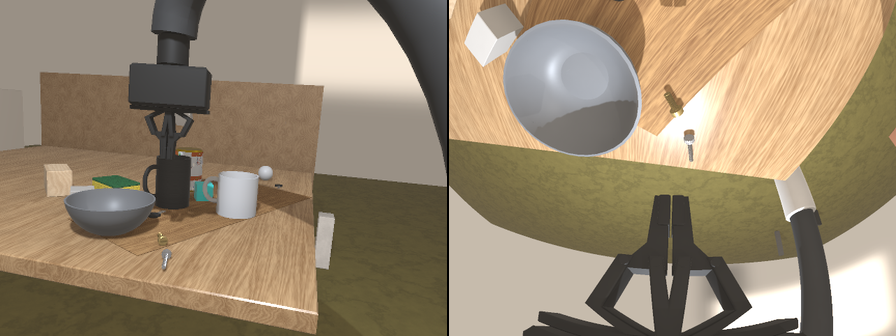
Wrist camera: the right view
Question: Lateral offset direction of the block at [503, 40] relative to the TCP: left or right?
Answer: Left.

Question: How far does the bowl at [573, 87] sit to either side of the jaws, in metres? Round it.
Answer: 0.12m left.

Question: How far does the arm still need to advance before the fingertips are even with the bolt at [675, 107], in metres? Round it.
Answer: 0.13m.

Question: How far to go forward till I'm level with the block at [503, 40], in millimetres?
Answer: 104mm.

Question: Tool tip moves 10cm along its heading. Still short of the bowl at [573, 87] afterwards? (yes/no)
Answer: Yes.

